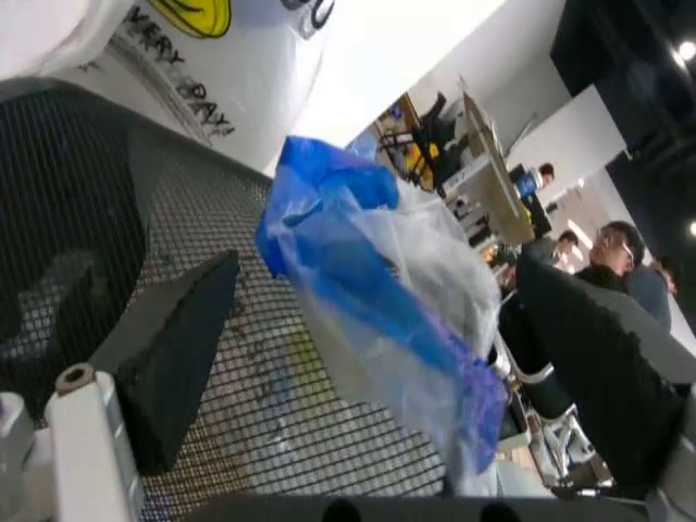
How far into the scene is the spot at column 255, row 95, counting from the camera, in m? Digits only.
0.374
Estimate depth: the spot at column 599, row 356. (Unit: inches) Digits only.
3.4
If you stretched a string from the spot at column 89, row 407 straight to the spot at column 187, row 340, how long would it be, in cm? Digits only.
2.7
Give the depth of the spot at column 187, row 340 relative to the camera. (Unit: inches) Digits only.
3.5
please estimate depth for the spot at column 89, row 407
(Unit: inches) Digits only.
2.5
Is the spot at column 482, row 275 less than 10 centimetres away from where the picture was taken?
No.
